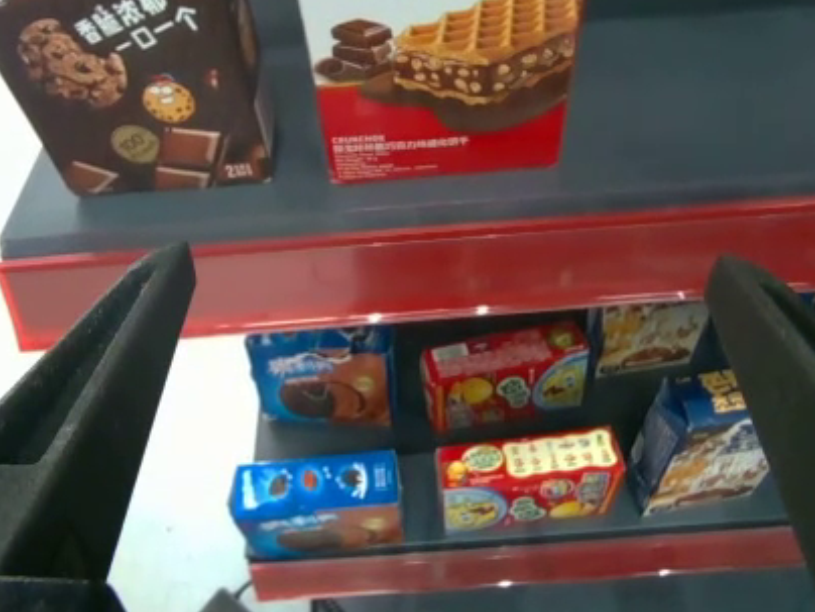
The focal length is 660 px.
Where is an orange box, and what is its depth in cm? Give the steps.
Position in the image: (529, 479)
Opposite edges: (442, 491), (624, 468)
Size in the image = √((624 − 442)² + (491 − 468)²) = 183 px
True size ≈ 14.6 cm
Depth = focal length × true size ÷ size in the image = 660 × 14.6 ÷ 183 = 52.7 cm
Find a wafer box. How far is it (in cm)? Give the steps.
Position in the image: (440, 15)
Opposite edges: (311, 60), (573, 60)
Size in the image = 573 − 311 = 262 px
True size ≈ 9.4 cm
Depth = focal length × true size ÷ size in the image = 660 × 9.4 ÷ 262 = 23.7 cm
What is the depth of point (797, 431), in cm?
9.8
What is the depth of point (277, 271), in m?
0.26
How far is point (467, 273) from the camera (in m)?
0.27
